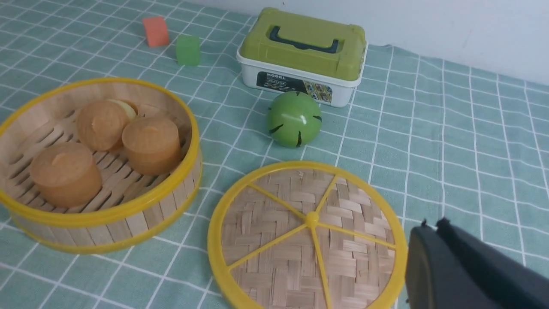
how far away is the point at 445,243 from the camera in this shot Roughly 9.8 cm
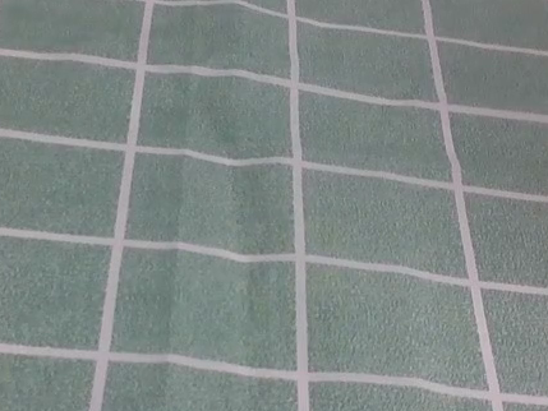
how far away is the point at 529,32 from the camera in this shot Roughly 48.8 cm
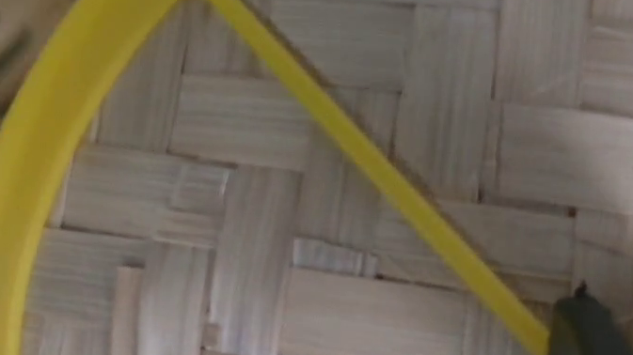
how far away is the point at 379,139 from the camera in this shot Roughly 13.7 cm
